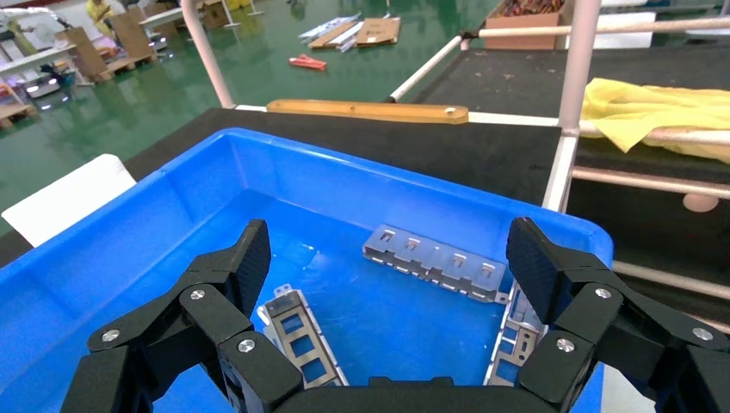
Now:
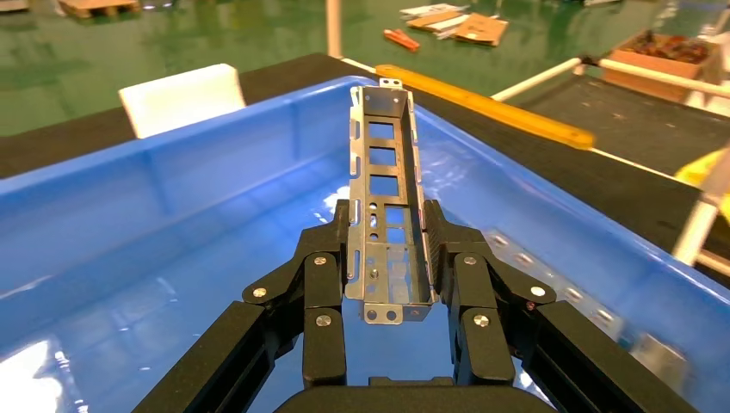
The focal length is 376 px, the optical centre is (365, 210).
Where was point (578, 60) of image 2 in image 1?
[459, 38]
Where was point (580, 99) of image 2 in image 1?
[471, 71]
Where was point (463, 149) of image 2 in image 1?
[331, 165]
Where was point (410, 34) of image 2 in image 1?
[314, 56]
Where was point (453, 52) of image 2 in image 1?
[361, 58]
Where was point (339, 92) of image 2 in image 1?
[212, 149]
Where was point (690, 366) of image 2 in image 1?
hidden
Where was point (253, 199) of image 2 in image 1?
[160, 272]
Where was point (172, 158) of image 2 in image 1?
[59, 264]
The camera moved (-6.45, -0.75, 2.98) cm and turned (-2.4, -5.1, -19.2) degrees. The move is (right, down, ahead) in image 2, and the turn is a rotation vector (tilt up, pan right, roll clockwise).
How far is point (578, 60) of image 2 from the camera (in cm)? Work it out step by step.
Same point in image 1: (459, 38)
Lens distortion: small
Corrected for the turn = (459, 38) rotated by (2.4, 5.1, 19.2) degrees = (555, 61)
Disparity in x = 555 - 578 = -23 px
Pixels from centre = 555 - 365 = 190 px
Depth = (focal length × move right - pixels from centre × move ahead) / disparity = (376 × (-6.45) - 190 × 2.98) / (-23) = (-2425.2 - 566.2) / (-23) = -2991.4 / (-23) = 130.1 cm
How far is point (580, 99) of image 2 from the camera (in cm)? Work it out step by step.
Same point in image 1: (471, 71)
Lens distortion: small
Corrected for the turn = (471, 71) rotated by (2.4, 5.1, 19.2) degrees = (555, 99)
Disparity in x = 555 - 580 = -25 px
Pixels from centre = 555 - 365 = 190 px
Depth = (focal length × move right - pixels from centre × move ahead) / disparity = (376 × (-6.45) - 190 × 2.98) / (-25) = (-2425.2 - 566.2) / (-25) = -2991.4 / (-25) = 119.7 cm
